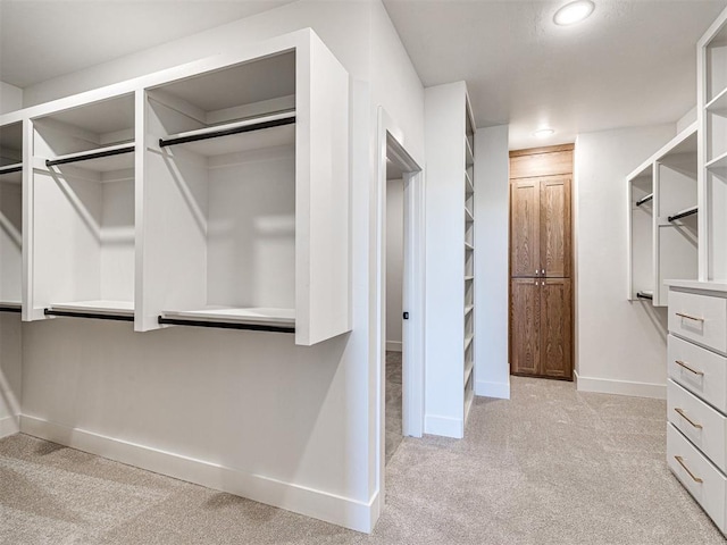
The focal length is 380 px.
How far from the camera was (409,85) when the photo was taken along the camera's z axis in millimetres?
2412

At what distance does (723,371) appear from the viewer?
172 cm

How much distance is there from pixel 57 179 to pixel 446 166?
244 cm

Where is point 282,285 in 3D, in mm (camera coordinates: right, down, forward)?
(-407, 65, 1910)

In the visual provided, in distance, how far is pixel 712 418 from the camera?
5.82 ft

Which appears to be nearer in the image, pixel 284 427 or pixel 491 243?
pixel 284 427

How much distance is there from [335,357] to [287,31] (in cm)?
160

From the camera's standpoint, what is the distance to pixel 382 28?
1883 millimetres

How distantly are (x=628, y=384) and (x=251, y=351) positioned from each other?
140 inches

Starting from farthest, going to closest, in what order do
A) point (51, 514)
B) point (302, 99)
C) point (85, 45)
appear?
point (85, 45)
point (51, 514)
point (302, 99)

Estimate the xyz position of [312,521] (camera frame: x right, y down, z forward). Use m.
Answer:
(-0.24, 1.16, 1.78)

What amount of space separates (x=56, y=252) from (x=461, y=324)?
8.36ft

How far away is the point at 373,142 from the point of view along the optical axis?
1.73 meters

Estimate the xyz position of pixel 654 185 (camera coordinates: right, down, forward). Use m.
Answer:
(2.32, -0.69, 3.03)

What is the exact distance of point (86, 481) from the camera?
2.11m

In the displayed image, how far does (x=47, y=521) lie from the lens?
1.79 m

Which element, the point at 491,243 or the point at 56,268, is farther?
the point at 491,243

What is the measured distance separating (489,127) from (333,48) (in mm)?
2258

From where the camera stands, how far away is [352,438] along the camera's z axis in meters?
1.72

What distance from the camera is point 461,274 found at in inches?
107

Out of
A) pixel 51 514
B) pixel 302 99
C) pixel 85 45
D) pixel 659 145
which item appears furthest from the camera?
pixel 659 145

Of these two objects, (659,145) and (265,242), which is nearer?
(265,242)

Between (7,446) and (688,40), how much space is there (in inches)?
195
